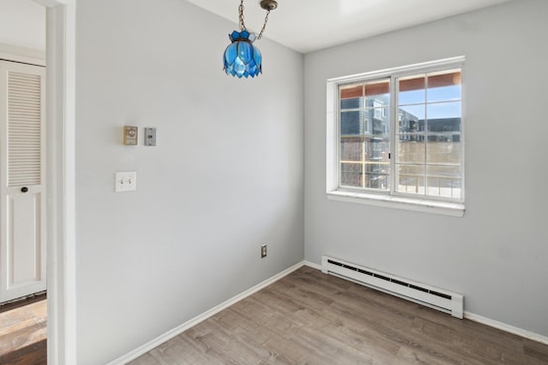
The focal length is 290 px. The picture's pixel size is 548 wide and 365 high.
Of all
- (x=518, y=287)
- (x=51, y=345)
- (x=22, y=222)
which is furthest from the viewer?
(x=22, y=222)

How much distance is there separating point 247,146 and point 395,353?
6.57 ft

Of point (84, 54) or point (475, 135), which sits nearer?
point (84, 54)

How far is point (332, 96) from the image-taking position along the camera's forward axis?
328 cm

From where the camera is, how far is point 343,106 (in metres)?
3.31

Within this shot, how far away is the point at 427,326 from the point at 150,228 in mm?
2259

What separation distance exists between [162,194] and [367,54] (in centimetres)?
235

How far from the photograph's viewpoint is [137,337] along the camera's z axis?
202 cm

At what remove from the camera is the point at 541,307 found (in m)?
2.11

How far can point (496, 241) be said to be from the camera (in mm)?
2271

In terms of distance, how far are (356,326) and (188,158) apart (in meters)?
1.88

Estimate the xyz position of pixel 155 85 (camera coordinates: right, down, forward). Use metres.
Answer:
(-0.82, -0.68, 2.01)

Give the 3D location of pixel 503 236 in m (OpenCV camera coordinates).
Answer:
(1.79, 0.42, 2.24)

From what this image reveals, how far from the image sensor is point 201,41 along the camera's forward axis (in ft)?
7.48

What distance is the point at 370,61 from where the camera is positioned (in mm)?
2847

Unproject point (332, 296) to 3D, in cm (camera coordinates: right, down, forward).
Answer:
(56, 109, 279)

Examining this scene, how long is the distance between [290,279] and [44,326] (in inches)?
85.3

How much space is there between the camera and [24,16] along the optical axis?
2.19m

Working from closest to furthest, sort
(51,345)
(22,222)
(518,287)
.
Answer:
(51,345), (518,287), (22,222)

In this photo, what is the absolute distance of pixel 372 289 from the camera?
9.60 feet

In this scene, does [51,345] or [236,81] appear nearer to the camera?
[51,345]

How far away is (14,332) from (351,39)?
3873mm

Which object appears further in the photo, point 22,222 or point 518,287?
point 22,222
